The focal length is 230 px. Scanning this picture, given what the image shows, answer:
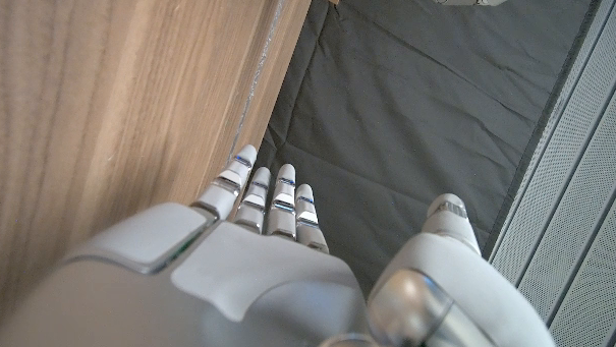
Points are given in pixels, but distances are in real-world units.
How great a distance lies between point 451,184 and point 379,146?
273 mm

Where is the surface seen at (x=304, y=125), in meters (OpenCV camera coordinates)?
(-0.008, -0.125, 0.646)

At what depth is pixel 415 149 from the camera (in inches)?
27.33

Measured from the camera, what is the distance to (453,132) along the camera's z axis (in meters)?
0.704

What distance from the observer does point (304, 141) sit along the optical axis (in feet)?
2.133

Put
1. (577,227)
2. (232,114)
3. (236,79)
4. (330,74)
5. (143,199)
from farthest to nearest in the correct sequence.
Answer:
1. (577,227)
2. (330,74)
3. (232,114)
4. (236,79)
5. (143,199)

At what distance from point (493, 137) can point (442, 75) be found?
25.4 cm

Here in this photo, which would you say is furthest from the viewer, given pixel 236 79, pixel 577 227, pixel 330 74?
pixel 577 227

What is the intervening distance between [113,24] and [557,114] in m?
1.847

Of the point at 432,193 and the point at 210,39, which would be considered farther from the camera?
the point at 432,193

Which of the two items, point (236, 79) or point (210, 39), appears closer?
point (210, 39)

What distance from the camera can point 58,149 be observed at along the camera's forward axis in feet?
0.360

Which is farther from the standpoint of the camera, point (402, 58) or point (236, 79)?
point (402, 58)

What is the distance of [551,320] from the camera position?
43.23 inches

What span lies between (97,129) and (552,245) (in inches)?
71.94

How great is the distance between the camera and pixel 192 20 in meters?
0.173

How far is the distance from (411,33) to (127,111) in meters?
0.745

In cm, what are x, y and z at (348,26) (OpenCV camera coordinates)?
(11.4, -37.8, 64.5)

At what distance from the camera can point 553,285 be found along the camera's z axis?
3.732ft

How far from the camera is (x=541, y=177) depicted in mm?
1240

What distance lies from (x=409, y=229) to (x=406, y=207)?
2.74 inches

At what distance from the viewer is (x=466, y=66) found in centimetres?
68.8

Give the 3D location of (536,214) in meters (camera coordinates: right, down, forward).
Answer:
(1.279, 0.212, 1.247)
